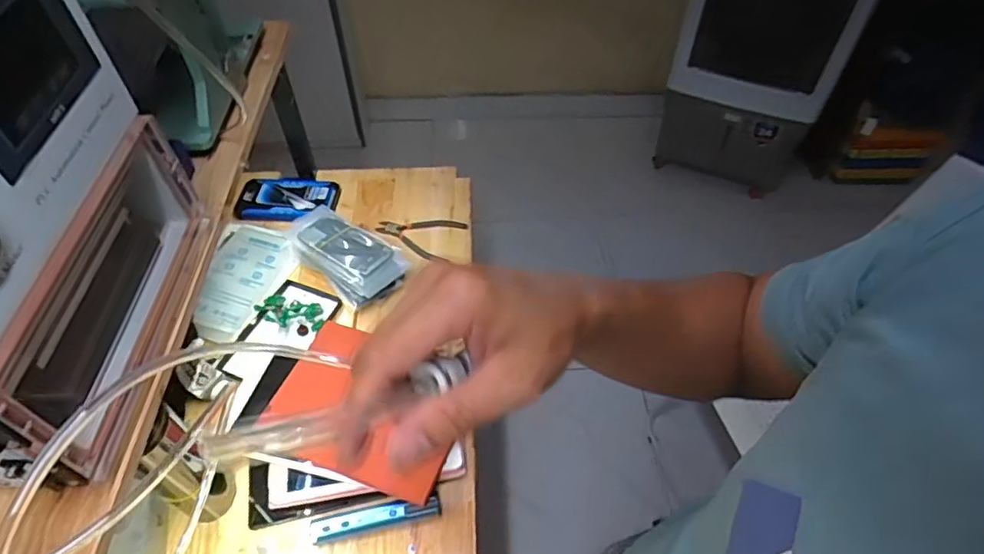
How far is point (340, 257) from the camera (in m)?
0.939
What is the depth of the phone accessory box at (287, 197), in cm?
105.9
